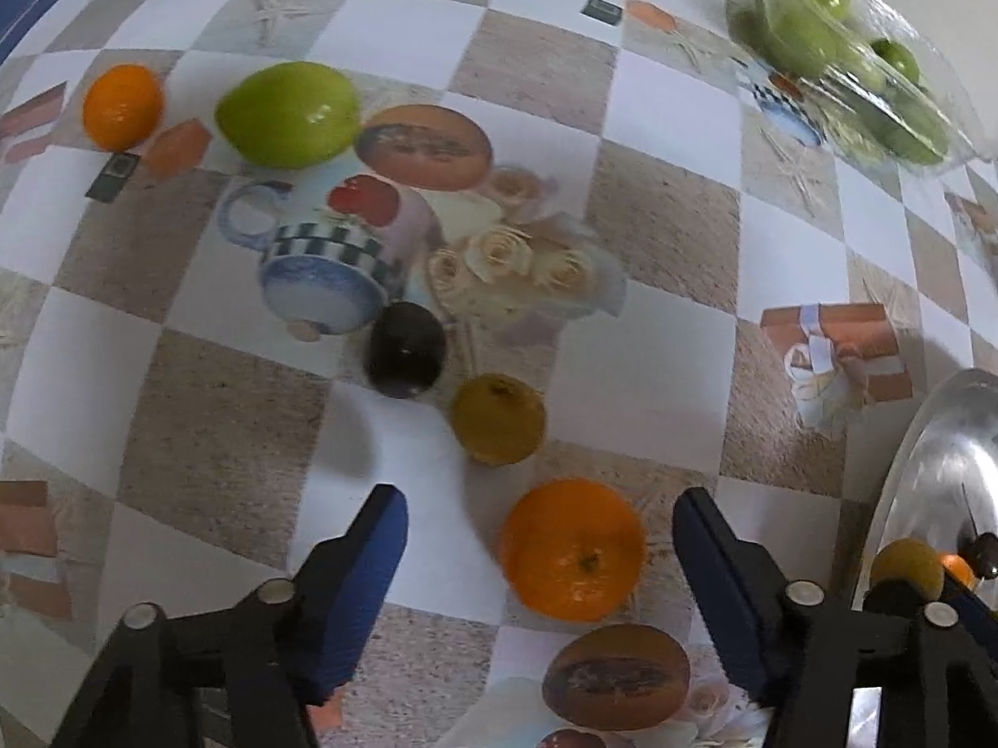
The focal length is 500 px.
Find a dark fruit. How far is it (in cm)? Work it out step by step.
Location: (404, 351)
Edge pixels: (394, 397), (418, 304)
Size in the image = √((418 - 394)² + (397 - 304)²) = 96 px
Real size ≈ 2.7 cm
Depth = focal length × real size / size in the image = 500 × 2.7 / 96 = 14.1 cm
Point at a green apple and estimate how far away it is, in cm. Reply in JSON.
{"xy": [287, 114], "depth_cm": 13.4}
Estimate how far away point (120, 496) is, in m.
0.119
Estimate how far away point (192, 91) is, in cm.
15.7
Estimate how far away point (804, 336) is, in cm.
19.2
